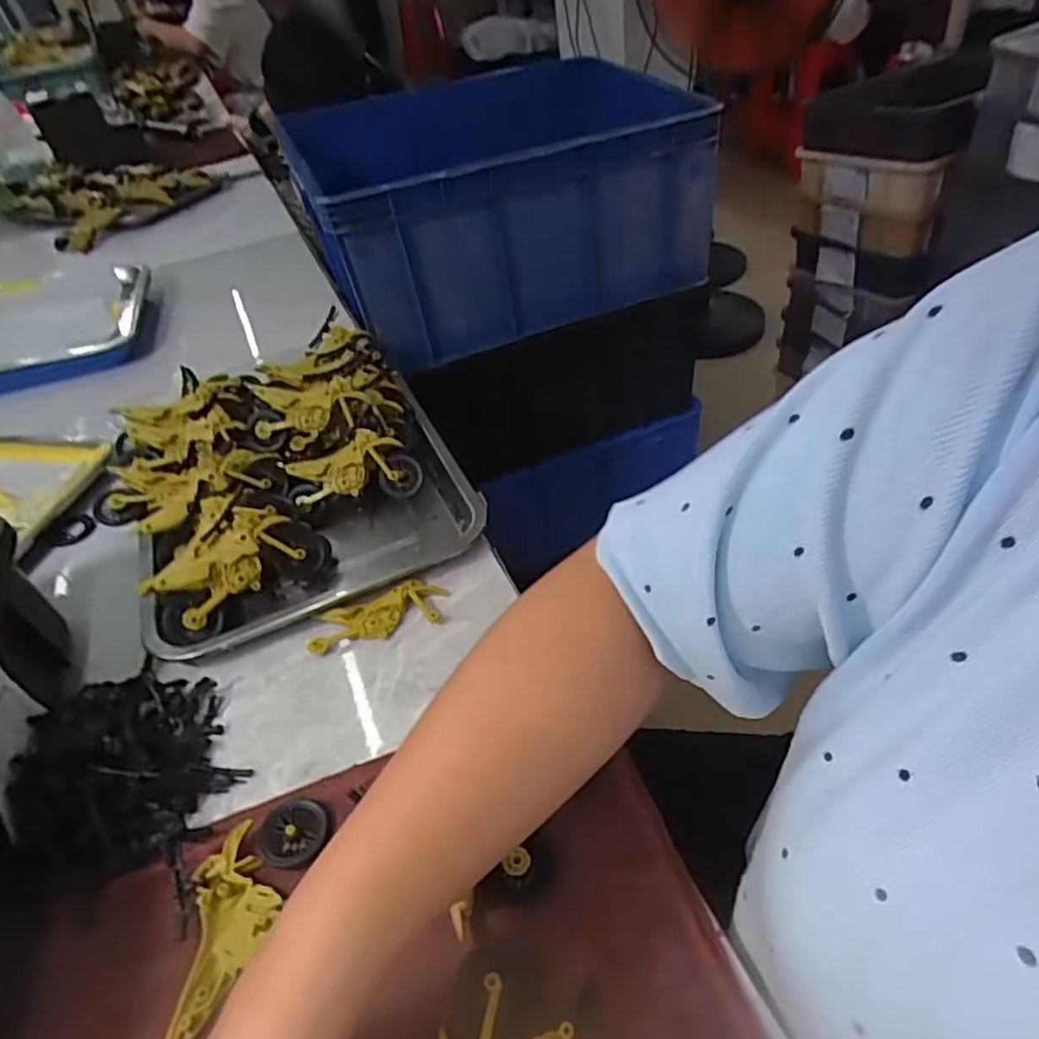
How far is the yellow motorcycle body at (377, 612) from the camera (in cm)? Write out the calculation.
Edge pixels: (315, 637), (444, 597)
Real size ≈ 10.0 cm
Size in pixels = √((444 - 315)² + (637 - 597)²) = 135 px
Focal length ≈ 660 px
Depth = focal length × real size / size in pixels = 660 × 10.0 / 135 = 48.9 cm
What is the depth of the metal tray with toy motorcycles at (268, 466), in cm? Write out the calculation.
Edge pixels: (142, 638), (484, 502)
Real size ≈ 32.2 cm
Size in pixels = √((484 - 142)² + (638 - 502)²) = 368 px
Depth = focal length × real size / size in pixels = 660 × 32.2 / 368 = 57.8 cm
